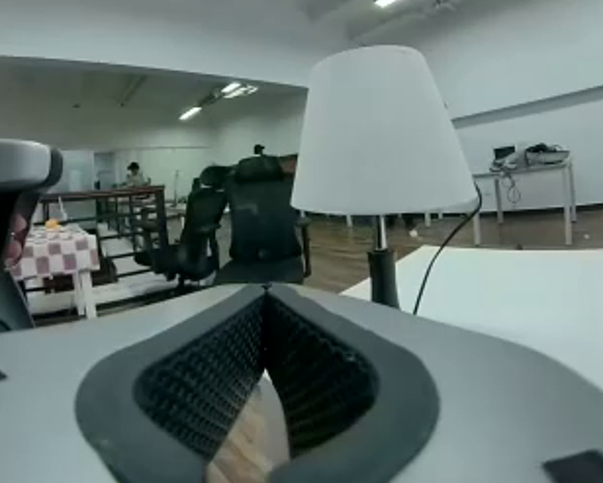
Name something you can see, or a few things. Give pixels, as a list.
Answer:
- lamp (382,133)

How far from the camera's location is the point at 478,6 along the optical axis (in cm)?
294.0

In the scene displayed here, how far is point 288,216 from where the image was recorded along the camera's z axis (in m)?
2.079

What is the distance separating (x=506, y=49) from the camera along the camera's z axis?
2976 mm

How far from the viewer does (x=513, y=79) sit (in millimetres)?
3078

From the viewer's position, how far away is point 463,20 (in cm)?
317.7

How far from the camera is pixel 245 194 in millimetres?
2135
